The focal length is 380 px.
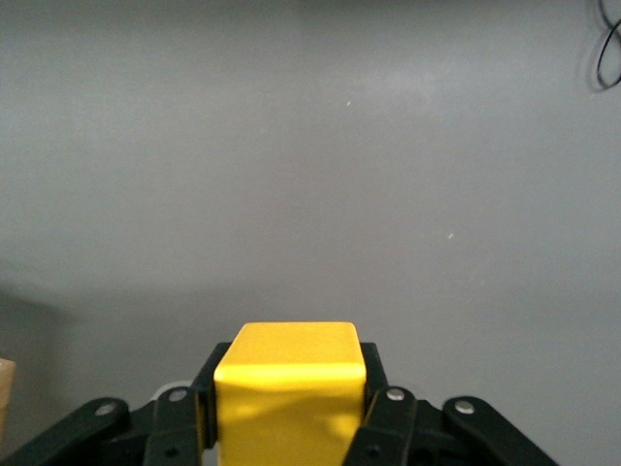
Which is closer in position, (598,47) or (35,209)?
(598,47)

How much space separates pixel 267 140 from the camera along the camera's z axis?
519 millimetres

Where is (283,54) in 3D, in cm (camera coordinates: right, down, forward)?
(-3.9, -23.9, 49.8)

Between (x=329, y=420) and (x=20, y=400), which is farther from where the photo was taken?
(x=20, y=400)

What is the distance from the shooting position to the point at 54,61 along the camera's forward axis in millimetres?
507

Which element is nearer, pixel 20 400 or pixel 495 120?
pixel 495 120

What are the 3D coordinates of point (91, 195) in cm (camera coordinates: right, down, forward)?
(-32.0, -5.6, 54.0)

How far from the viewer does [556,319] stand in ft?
1.827

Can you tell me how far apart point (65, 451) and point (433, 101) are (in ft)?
1.721

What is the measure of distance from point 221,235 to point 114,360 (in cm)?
27.1

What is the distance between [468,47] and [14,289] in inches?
29.35

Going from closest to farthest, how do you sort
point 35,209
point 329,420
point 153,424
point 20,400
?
point 153,424
point 329,420
point 35,209
point 20,400

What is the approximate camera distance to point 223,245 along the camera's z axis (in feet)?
1.797

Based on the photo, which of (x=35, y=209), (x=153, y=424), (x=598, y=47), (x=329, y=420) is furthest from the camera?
(x=35, y=209)

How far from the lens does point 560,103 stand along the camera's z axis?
0.501m

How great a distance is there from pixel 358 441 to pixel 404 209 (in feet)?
1.535

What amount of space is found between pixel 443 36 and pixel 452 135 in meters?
0.128

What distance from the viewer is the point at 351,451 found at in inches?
3.30

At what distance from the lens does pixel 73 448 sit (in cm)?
9.2

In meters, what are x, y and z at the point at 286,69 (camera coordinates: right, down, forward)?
(-0.035, -0.221, 0.501)

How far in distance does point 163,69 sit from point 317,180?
0.843 feet

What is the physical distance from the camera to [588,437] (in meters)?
0.590

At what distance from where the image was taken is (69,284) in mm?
566
